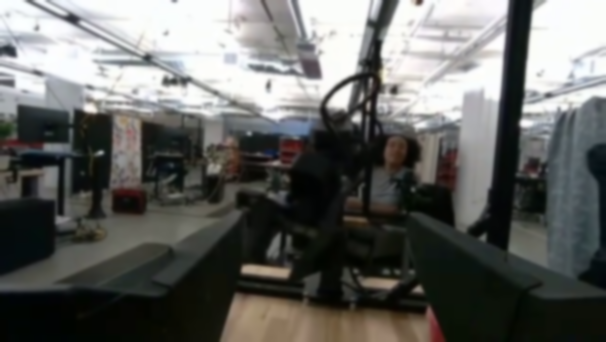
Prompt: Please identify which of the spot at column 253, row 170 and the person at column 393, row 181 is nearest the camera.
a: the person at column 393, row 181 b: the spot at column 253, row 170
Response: a

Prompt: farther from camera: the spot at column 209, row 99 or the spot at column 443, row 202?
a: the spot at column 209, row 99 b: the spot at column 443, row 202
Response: a

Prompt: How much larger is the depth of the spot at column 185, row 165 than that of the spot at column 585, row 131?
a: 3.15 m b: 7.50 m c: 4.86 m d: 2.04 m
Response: a

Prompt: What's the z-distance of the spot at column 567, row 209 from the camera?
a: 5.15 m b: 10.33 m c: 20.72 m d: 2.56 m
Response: d

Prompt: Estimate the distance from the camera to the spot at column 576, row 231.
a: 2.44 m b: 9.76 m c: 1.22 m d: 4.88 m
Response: a

